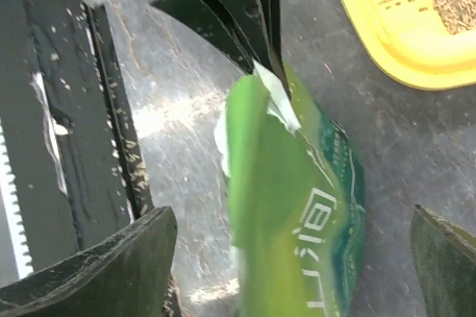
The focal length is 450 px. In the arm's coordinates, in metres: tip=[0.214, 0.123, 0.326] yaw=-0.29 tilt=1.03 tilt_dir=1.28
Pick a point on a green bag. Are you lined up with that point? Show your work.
Green bag: at (292, 167)
Spot straight below the gripper: (292, 223)
Error right in the picture ~ -0.001 m
Error up in the picture ~ 0.030 m
Picture right, in the arm's axes = (cos(yaw), sin(yaw)) = (cos(-0.29), sin(-0.29)) = (0.958, -0.286)
Picture up, in the arm's axes = (-sin(yaw), cos(yaw)) = (0.286, 0.958)
Move = error right * picture right + error up * picture up = -0.001 * (0.958, -0.286) + 0.030 * (0.286, 0.958) = (0.008, 0.029) m
Target = tip + move = (0.214, 0.123) + (0.008, 0.029) = (0.222, 0.152) m
Length of the move = sqrt(0.008**2 + 0.029**2) = 0.030 m
Lined up (within 0.02 m)? 0.030 >= 0.02, so no
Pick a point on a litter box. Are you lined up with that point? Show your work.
Litter box: at (433, 59)
Spot straight below the gripper: (292, 223)
Error right in the picture ~ 0.121 m
Error up in the picture ~ 0.138 m
Picture right, in the arm's axes = (cos(yaw), sin(yaw)) = (cos(-0.29), sin(-0.29)) = (0.958, -0.286)
Picture up, in the arm's axes = (-sin(yaw), cos(yaw)) = (0.286, 0.958)
Move = error right * picture right + error up * picture up = 0.121 * (0.958, -0.286) + 0.138 * (0.286, 0.958) = (0.155, 0.098) m
Target = tip + move = (0.214, 0.123) + (0.155, 0.098) = (0.369, 0.221) m
Length of the move = sqrt(0.155**2 + 0.098**2) = 0.183 m
Lined up (within 0.02 m)? 0.183 >= 0.02, so no
